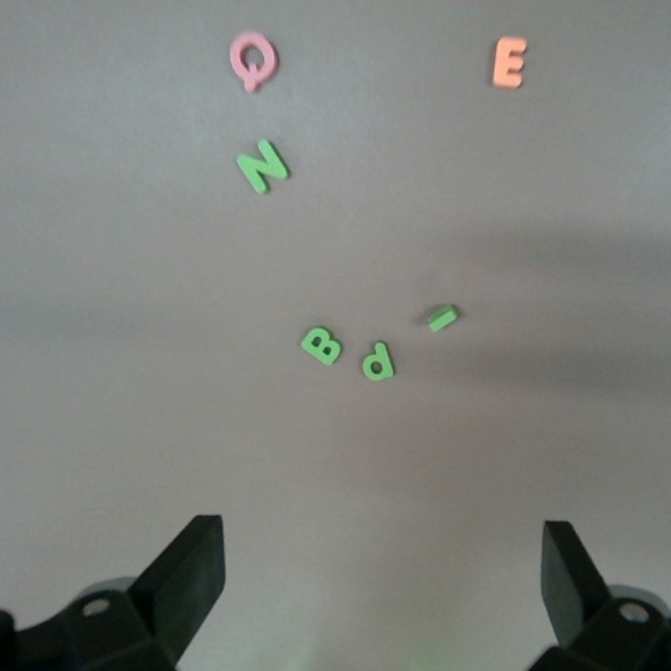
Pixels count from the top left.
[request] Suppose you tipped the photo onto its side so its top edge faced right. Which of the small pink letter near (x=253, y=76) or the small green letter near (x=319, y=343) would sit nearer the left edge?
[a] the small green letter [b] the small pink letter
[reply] [a]
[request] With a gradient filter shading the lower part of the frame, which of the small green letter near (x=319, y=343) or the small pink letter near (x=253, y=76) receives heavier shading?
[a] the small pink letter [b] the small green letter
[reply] [b]
